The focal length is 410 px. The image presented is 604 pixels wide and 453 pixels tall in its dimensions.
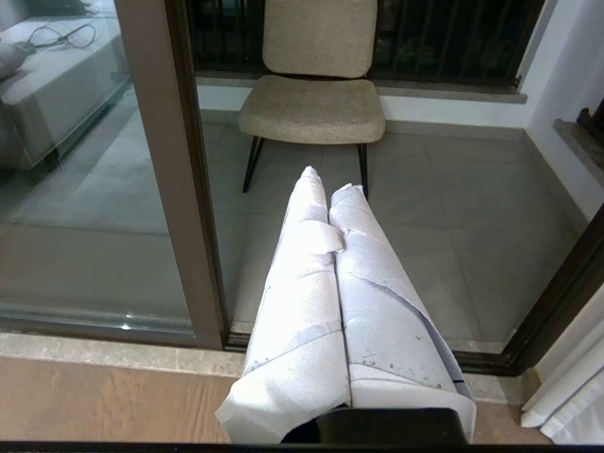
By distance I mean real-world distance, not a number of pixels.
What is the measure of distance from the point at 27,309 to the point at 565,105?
2.427m

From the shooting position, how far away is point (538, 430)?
3.792ft

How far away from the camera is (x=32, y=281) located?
3.821ft

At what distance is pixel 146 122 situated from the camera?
0.776m

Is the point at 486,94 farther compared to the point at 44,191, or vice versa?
the point at 486,94

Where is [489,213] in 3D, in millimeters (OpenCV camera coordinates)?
(874, -59, 1917)

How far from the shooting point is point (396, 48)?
2274 mm

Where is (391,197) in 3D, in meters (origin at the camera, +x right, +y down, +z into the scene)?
(0.423, -0.136, 1.941)

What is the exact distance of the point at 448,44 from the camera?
225.7 centimetres

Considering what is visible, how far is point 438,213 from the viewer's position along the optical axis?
188.7cm

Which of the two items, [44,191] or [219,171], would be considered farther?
[219,171]

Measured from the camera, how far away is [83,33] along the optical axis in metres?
0.682

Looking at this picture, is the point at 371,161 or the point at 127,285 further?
the point at 371,161

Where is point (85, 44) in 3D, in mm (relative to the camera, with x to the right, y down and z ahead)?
(-375, -315, 694)

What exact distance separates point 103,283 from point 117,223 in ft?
0.883

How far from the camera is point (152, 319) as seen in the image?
126.2cm

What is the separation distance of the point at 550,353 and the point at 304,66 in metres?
1.623

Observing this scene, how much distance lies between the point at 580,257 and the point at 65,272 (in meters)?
1.341

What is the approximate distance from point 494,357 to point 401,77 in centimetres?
165.5

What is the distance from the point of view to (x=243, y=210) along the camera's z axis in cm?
183.9

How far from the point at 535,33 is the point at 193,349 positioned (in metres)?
2.287
